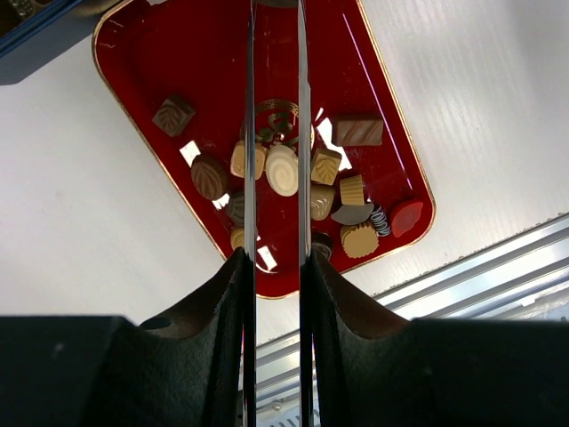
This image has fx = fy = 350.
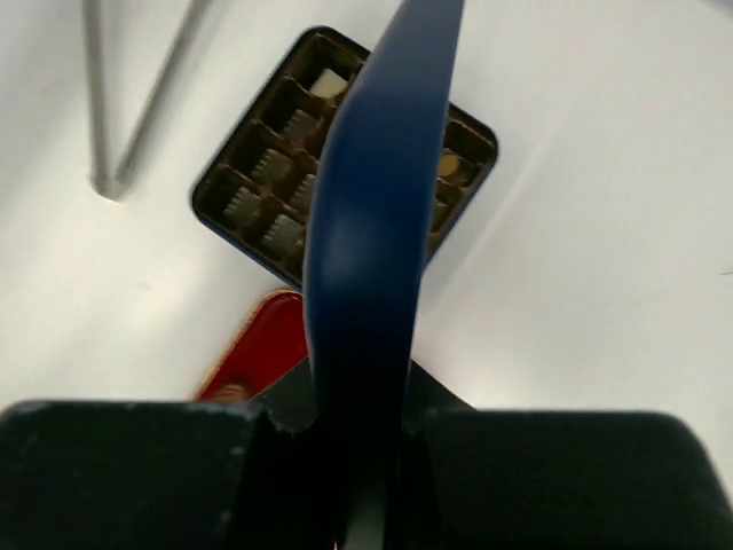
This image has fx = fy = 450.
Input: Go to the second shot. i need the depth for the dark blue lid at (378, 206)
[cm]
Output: 6.5
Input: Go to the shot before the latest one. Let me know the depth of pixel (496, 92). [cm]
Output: 24.6
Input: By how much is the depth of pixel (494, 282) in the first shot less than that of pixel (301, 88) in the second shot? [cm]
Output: 5.3
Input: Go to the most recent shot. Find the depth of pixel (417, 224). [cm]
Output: 6.5
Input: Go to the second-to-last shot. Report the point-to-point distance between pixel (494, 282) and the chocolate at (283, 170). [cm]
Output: 21.8
